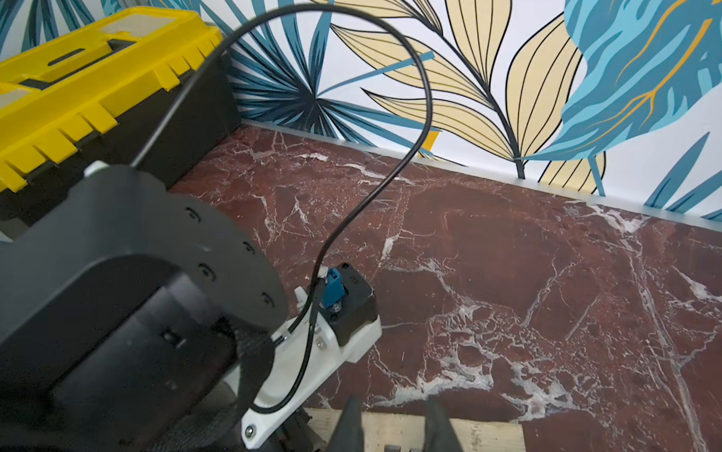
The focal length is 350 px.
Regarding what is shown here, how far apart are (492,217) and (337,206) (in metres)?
0.211

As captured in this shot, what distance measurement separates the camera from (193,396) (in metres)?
0.119

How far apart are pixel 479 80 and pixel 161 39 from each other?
432 millimetres

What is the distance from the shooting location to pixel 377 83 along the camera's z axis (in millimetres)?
529

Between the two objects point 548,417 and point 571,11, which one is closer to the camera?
point 548,417

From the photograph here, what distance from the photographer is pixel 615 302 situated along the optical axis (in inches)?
14.09

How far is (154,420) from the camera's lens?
4.59 inches

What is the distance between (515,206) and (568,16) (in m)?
0.215

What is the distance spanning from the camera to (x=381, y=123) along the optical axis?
0.573m

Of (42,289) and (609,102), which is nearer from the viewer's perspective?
(42,289)

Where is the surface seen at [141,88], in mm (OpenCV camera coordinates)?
(-276, -163, 469)

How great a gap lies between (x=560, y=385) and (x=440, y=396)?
11.2cm

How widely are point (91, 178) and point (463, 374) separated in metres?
0.320

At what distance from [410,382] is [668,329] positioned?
264 millimetres

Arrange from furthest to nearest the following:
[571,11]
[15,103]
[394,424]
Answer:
[15,103] > [571,11] > [394,424]

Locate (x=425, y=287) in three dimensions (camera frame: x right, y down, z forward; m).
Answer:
(0.075, 0.064, 0.401)

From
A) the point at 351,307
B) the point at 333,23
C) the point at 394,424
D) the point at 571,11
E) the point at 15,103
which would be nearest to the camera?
the point at 394,424

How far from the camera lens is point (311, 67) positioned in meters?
0.566

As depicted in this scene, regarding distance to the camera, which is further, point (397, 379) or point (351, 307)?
point (397, 379)

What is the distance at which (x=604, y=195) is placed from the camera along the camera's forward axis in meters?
0.477

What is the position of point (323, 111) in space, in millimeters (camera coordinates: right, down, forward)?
(-63, -185, 612)

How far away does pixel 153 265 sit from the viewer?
0.321ft

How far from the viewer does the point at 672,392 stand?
0.299 meters
